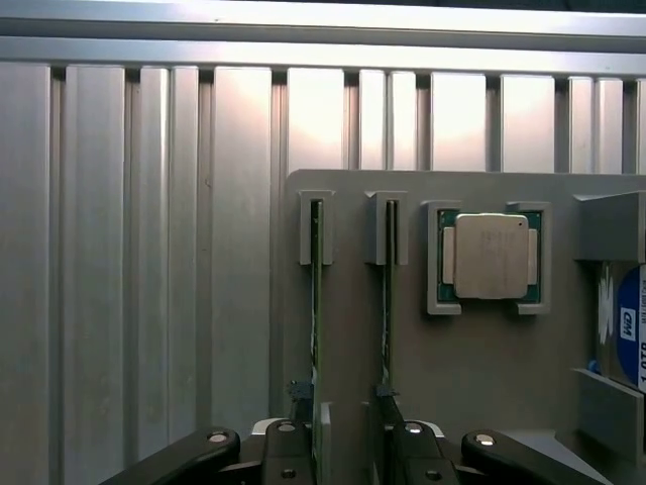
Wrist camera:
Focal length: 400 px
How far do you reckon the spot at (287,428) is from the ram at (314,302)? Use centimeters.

About 9.7 centimeters apart.

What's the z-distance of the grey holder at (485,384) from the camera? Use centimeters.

Somewhere near 21.4 centimeters.

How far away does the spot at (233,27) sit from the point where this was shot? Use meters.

The camera is 0.217 meters from the spot at (233,27).

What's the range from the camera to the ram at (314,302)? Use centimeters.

Around 19.4 centimeters.

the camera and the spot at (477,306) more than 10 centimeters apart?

yes

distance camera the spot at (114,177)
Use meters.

The camera is 0.215 meters from the spot at (114,177).

